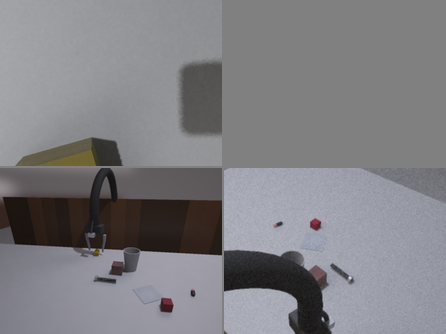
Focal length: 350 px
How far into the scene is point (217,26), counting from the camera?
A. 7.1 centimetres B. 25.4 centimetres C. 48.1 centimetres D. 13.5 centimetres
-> D
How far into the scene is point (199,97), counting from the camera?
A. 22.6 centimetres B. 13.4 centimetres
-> B
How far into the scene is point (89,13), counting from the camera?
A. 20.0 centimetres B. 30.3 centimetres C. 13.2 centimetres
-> C
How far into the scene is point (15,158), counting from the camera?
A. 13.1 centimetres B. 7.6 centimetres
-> A
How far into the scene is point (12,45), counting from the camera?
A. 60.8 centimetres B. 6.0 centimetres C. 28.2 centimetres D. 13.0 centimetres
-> D
